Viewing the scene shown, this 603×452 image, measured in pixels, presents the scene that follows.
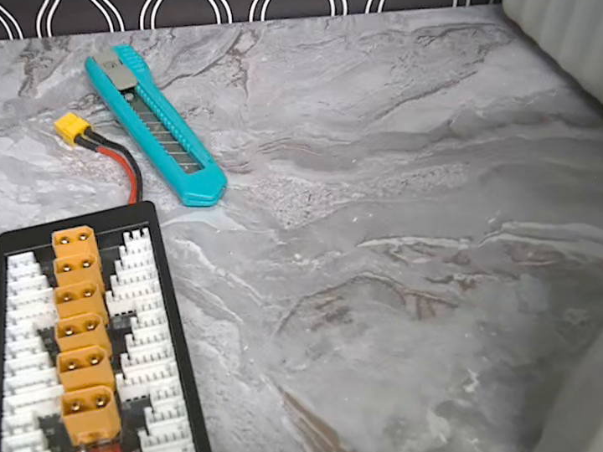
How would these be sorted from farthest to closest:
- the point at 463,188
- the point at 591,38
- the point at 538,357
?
the point at 591,38 > the point at 463,188 > the point at 538,357

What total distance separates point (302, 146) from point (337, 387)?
135mm

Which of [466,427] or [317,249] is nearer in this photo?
[466,427]

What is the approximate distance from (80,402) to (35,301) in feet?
0.174

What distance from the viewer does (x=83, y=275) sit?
7.58 inches

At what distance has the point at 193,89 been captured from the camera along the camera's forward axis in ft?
1.103

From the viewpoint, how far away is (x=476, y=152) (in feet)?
0.968

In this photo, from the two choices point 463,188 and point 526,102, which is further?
point 526,102

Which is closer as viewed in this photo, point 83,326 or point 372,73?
point 83,326

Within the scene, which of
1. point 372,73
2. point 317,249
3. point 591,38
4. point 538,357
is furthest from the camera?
point 372,73

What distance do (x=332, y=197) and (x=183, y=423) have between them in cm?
13.4

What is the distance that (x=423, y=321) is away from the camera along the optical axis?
0.219 m

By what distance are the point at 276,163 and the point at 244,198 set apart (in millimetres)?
29

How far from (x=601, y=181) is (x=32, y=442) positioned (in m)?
0.253

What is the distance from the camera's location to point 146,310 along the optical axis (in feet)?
0.635

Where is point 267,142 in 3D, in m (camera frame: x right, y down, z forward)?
(-0.020, -0.039, 0.298)

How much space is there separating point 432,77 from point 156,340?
8.94 inches

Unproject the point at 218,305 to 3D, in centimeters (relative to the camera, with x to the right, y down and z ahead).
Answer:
(-3.3, 2.9, 21.7)

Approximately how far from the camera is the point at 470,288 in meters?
0.232

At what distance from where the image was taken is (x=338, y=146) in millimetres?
296

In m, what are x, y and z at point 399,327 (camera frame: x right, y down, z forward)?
(0.033, 0.035, 0.215)

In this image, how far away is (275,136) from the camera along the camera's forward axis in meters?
0.302

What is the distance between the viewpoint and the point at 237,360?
20.0 centimetres
